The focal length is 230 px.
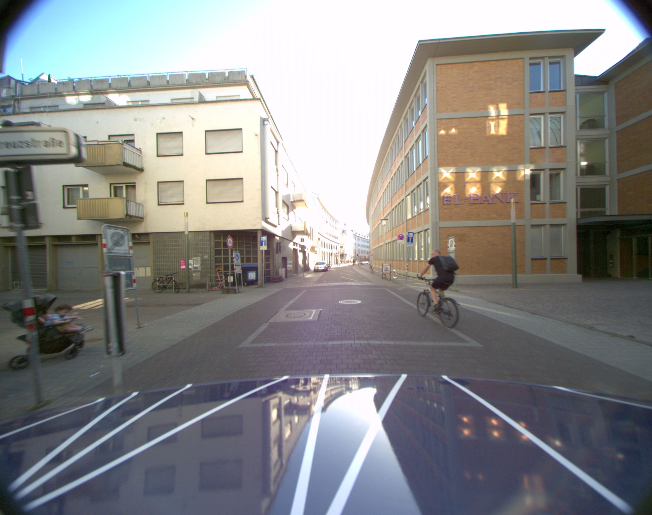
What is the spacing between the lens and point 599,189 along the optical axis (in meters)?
16.0

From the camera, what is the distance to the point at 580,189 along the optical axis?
52.0 feet

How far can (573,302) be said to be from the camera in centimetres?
835

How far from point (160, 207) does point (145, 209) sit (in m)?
1.02

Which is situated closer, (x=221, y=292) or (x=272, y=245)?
(x=221, y=292)

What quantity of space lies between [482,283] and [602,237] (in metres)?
11.3

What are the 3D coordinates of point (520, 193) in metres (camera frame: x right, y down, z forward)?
(11.18, -3.85, 13.27)

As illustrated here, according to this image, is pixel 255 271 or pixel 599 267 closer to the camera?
pixel 255 271

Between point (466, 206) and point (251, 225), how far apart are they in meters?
12.9

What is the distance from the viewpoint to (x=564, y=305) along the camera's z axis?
8026 millimetres

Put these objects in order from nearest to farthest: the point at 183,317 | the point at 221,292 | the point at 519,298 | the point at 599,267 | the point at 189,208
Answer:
the point at 183,317
the point at 519,298
the point at 221,292
the point at 189,208
the point at 599,267

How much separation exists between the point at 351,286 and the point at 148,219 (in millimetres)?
13545

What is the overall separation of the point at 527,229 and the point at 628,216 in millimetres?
7994

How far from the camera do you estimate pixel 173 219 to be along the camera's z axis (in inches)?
567

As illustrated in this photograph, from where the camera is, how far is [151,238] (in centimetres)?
1453

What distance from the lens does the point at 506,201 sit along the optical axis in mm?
13357

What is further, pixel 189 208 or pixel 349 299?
pixel 189 208

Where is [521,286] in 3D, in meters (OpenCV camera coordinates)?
(11.13, 1.48, 13.10)

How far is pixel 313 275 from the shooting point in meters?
24.8

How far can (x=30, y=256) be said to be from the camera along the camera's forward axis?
51.5 ft

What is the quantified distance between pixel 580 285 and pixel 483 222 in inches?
247

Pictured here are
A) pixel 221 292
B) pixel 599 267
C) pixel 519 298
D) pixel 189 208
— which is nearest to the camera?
pixel 519 298

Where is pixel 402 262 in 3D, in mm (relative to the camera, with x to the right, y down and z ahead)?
(6633, 186, 20106)
